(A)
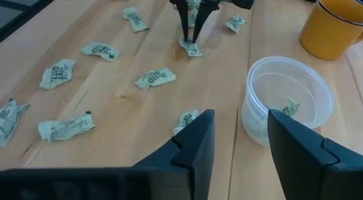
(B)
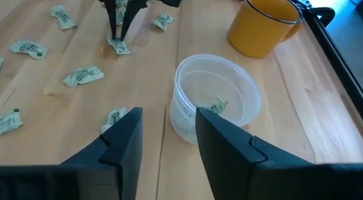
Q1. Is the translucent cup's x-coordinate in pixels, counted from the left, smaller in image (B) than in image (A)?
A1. yes

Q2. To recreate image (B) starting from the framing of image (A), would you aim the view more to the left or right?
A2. right

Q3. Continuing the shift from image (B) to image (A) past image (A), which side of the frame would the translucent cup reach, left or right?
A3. right

